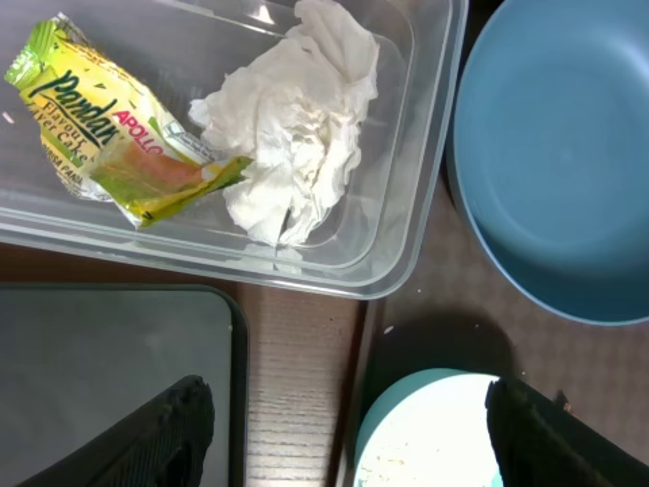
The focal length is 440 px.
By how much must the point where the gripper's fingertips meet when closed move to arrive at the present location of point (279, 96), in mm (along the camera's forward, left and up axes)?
(102, 24, 99)

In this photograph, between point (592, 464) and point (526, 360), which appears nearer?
point (592, 464)

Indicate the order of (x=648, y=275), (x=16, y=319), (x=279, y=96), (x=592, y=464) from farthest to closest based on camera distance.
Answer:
(x=648, y=275) > (x=16, y=319) > (x=279, y=96) > (x=592, y=464)

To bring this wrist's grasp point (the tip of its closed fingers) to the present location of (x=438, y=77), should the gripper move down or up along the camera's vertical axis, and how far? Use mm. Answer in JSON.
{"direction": "up", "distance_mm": 95}

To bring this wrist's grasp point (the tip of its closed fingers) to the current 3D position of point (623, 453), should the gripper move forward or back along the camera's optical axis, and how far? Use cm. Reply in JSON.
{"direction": "back", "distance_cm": 3.5}

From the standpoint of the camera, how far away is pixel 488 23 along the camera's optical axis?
8.81 inches

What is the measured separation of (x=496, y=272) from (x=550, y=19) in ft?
0.514

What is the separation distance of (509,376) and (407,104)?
0.192m

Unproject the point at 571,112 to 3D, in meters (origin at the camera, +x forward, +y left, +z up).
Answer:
(0.279, -0.163, 0.086)

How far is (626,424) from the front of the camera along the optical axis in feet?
0.967

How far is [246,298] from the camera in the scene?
25.4cm

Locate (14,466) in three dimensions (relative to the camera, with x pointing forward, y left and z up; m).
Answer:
(0.237, 0.163, -0.117)

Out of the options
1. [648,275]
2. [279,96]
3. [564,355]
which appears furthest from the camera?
[564,355]

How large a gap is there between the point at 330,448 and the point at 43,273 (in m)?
0.188

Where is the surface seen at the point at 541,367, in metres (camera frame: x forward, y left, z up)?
(0.282, -0.144, -0.082)

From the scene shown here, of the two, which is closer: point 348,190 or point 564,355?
point 348,190

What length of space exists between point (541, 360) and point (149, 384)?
24.2 centimetres

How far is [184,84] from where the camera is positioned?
0.242m

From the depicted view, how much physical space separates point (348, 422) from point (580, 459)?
221mm

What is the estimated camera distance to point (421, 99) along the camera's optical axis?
0.173 metres

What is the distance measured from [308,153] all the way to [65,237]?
0.130 m

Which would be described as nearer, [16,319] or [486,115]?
[16,319]

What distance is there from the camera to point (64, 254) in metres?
0.240

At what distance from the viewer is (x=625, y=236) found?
28.7cm

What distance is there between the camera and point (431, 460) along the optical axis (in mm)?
263

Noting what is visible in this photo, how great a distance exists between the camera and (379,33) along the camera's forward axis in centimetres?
19.4

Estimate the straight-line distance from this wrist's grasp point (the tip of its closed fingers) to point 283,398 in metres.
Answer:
0.176
